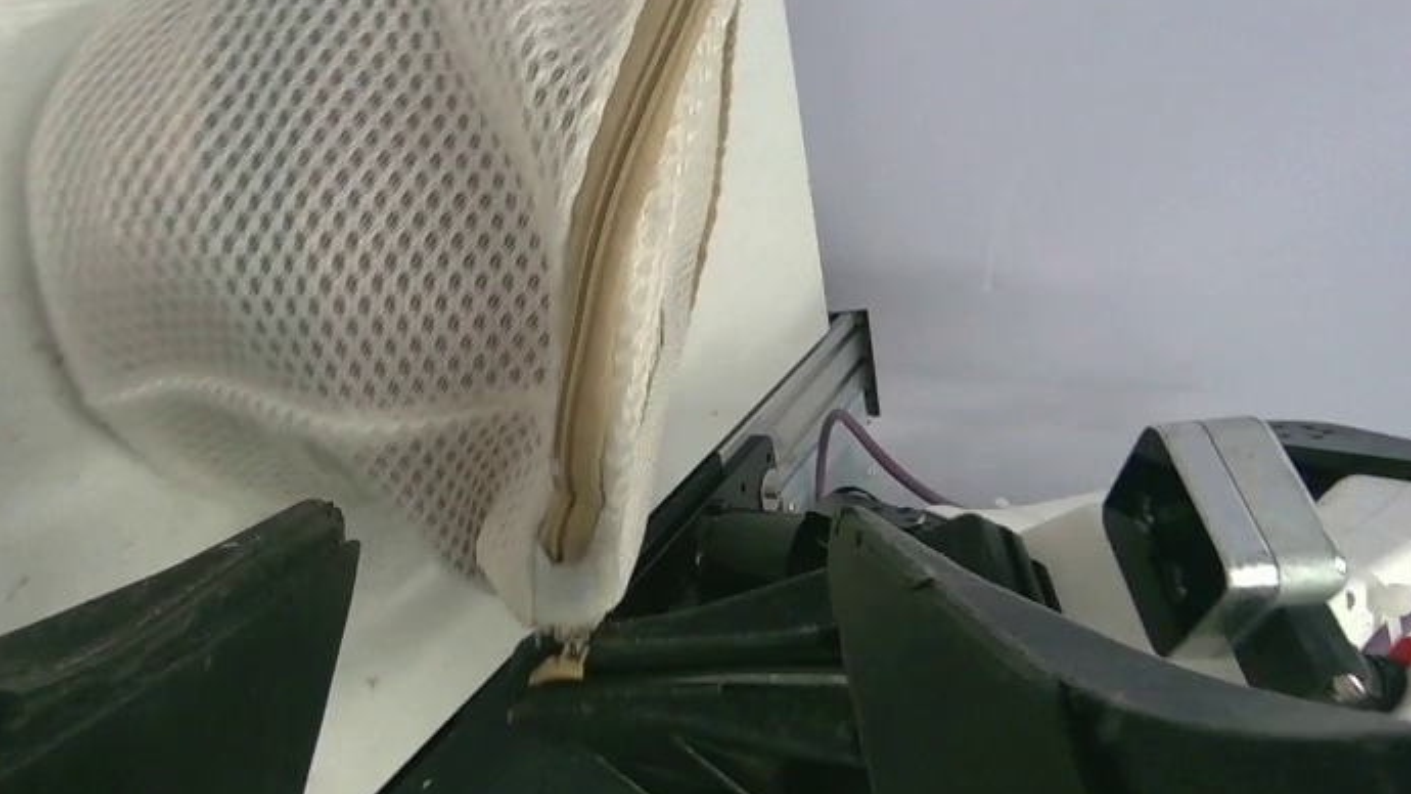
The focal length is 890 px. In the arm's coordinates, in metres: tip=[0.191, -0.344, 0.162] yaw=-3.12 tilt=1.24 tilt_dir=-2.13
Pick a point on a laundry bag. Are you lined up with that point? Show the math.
Laundry bag: pixel (375, 154)
Where the gripper would land if lowered vertically: (108, 490)
Error right in the picture ≈ -0.011 m, ignoring height (the point only appears right of the landing spot because of the viewpoint)
Error up in the picture ≈ 0.066 m
Picture right, in the arm's axes = (cos(yaw), sin(yaw)) = (cos(-3.12), sin(-3.12)) = (-1.000, -0.022)
Picture up, in the arm's axes = (-sin(yaw), cos(yaw)) = (0.022, -1.000)
Move = error right × picture right + error up × picture up = -0.011 × (-1.000, -0.022) + 0.066 × (0.022, -1.000) = (0.012, -0.066) m
Goal = tip + move = (0.191, -0.344) + (0.012, -0.066) = (0.203, -0.410) m
Distance to move = √(0.012² + (-0.066)²) = 0.067 m
Lined up (within 0.02 m)? 0.067 ≥ 0.02, so no
